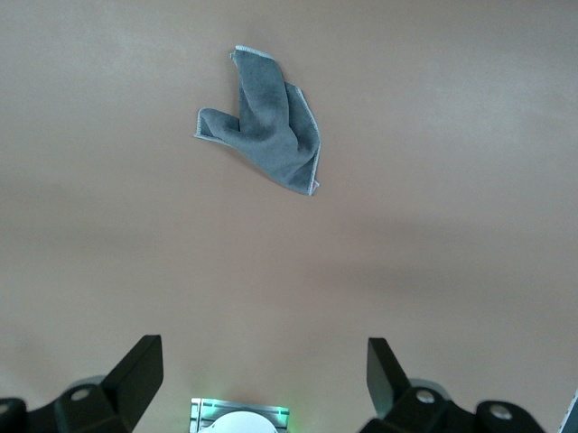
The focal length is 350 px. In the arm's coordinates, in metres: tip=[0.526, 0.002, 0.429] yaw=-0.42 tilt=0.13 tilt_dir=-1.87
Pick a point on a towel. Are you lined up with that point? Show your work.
Towel: pixel (275, 134)
Spot straight below the gripper: (278, 191)
Gap right in the picture ≈ -0.001 m
Gap up in the picture ≈ 0.093 m
Picture right, in the arm's axes = (cos(yaw), sin(yaw)) = (cos(-0.42), sin(-0.42)) = (0.913, -0.408)
Picture up, in the arm's axes = (-sin(yaw), cos(yaw)) = (0.408, 0.913)
Move = gap right × picture right + gap up × picture up = -0.001 × (0.913, -0.408) + 0.093 × (0.408, 0.913) = (0.037, 0.085) m
Target = tip + move = (0.526, 0.002) + (0.037, 0.085) = (0.563, 0.087) m
Length of the move = √(0.037² + 0.085²) = 0.093 m
Lined up (within 0.02 m)? 0.093 ≥ 0.02, so no
